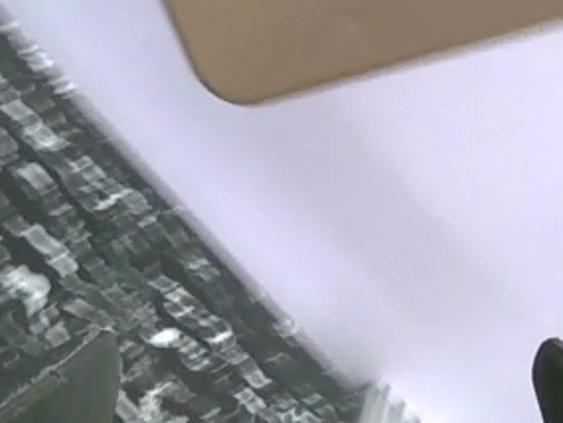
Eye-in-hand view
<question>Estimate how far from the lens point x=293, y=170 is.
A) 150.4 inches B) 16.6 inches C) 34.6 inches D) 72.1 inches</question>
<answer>C</answer>
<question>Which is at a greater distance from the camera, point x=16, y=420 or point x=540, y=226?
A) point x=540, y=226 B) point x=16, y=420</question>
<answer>A</answer>
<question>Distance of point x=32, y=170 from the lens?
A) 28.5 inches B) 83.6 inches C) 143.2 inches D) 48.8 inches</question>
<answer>A</answer>
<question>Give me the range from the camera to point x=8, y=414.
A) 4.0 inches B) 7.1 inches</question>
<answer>A</answer>
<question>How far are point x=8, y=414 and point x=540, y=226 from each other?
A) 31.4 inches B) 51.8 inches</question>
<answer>A</answer>
